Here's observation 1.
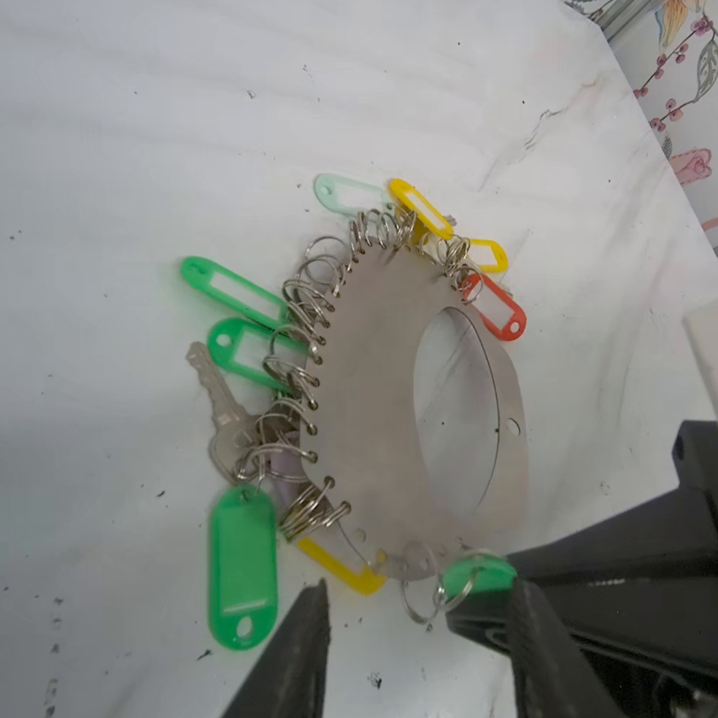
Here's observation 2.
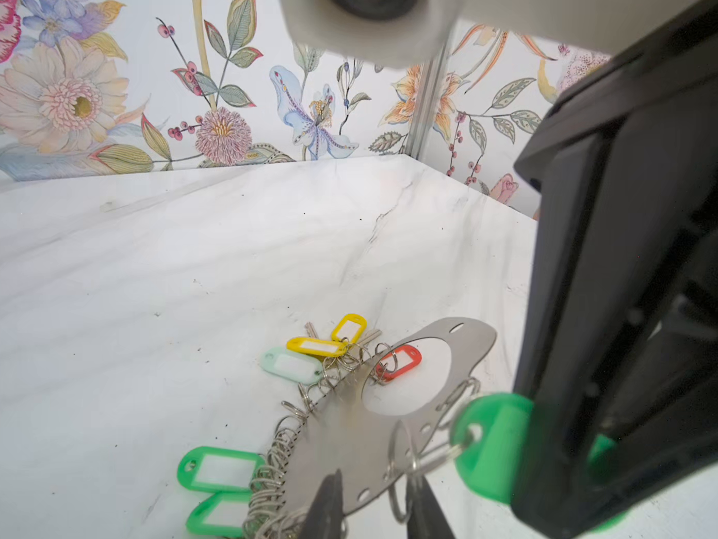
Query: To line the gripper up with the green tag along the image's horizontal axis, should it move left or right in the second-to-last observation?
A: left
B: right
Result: A
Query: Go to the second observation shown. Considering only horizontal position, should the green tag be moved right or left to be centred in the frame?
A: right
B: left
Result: B
